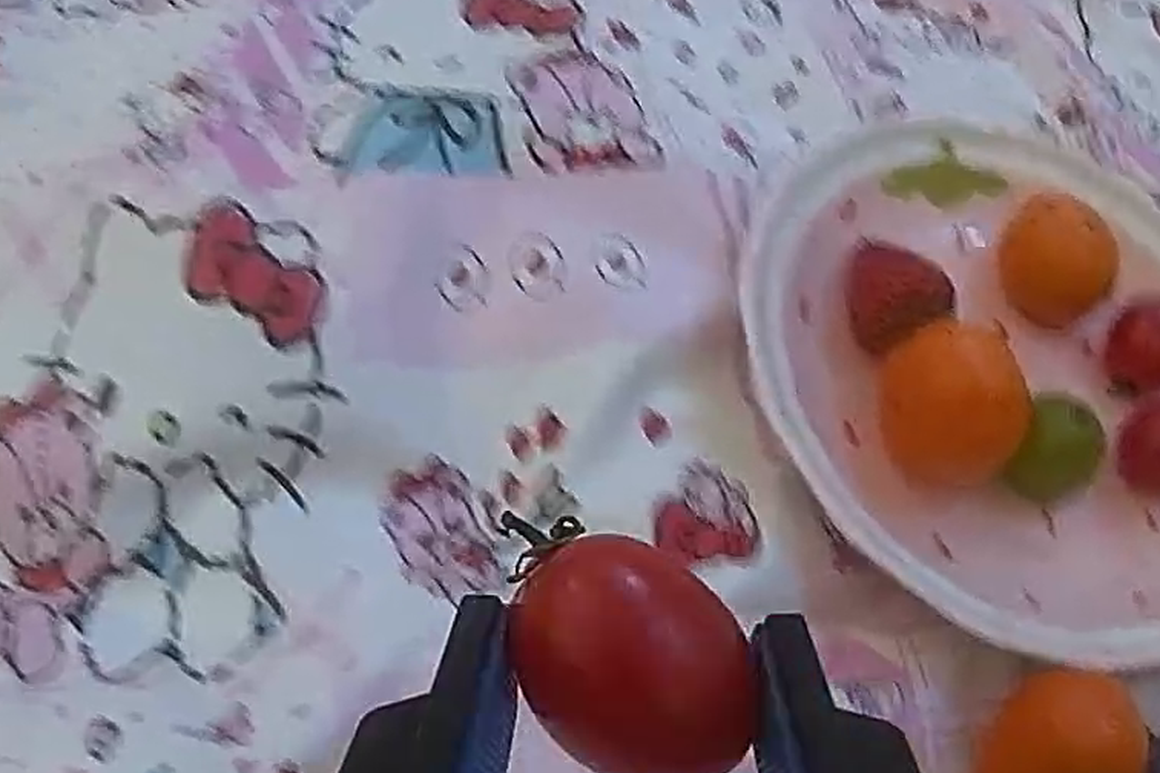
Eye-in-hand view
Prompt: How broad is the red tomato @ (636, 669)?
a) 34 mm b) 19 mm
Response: a

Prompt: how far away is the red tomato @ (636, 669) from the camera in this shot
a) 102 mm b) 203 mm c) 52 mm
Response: a

